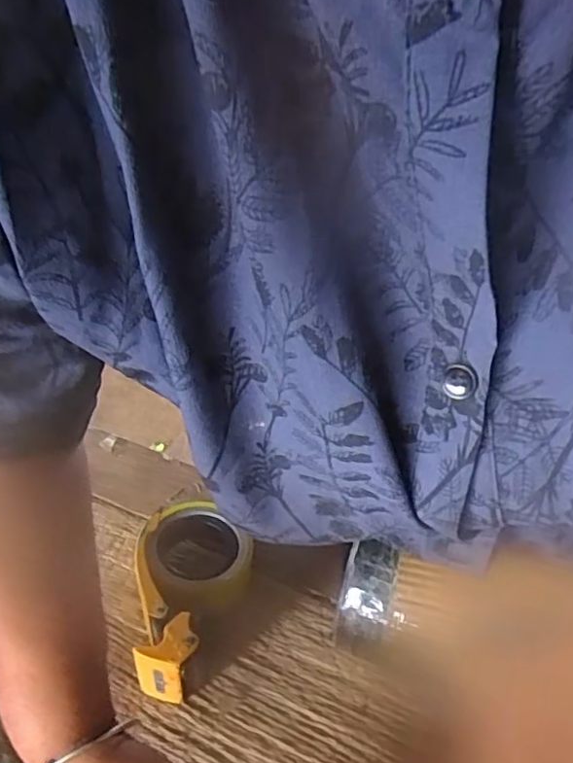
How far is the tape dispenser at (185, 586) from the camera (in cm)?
54.7
